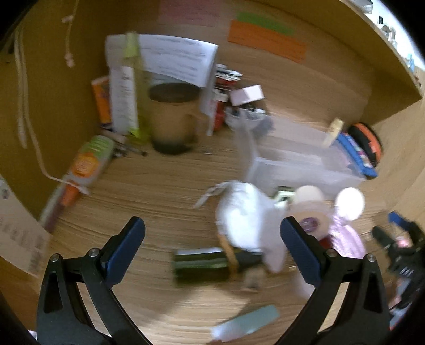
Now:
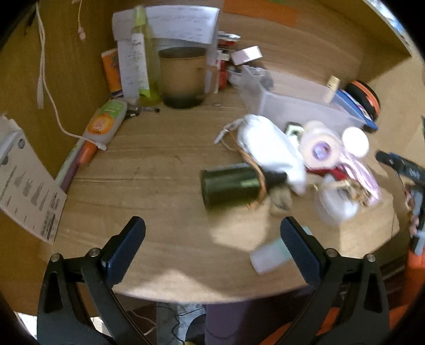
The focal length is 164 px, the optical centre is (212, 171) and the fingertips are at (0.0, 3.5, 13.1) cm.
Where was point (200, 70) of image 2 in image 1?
[190, 117]
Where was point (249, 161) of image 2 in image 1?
[223, 244]
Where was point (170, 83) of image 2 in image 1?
[158, 127]
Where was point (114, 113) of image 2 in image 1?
[99, 153]
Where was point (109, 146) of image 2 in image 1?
[92, 191]
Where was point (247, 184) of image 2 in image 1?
[217, 266]
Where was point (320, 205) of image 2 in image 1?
[296, 283]
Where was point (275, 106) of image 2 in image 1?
[266, 171]
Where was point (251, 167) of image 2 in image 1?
[223, 252]
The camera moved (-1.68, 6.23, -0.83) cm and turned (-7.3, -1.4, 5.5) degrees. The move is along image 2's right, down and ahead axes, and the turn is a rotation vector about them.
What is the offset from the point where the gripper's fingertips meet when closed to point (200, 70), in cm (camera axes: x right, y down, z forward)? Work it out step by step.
Match in image 1: (190, 117)
Lens distortion: too large to triangulate
Depth by eye: about 24.3 cm
Right of the camera: about -2.1 cm
Down from the camera: about -17.6 cm
From the fingertips = (right, down, depth) - fingertips = (-2.1, -17.6, 24.3) - (0.0, 3.5, 13.1) = (-2.1, -21.1, 11.2) cm
Between the fingers? no
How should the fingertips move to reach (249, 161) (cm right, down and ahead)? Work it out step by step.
Match in image 1: (223, 244)
Lens distortion: too large to triangulate
Depth by eye: about 16.6 cm
Right of the camera = (x - centre x) * depth / focal length = (249 - 212) * 16.6 / 164 = 3.7 cm
Down from the camera = (y - centre y) * depth / focal length = (161 - 171) * 16.6 / 164 = -1.0 cm
From the fingertips = (right, down, depth) - fingertips = (3.7, -1.0, 16.6) - (0.0, 3.5, 13.1) = (3.7, -4.5, 3.5) cm
Between the fingers? no
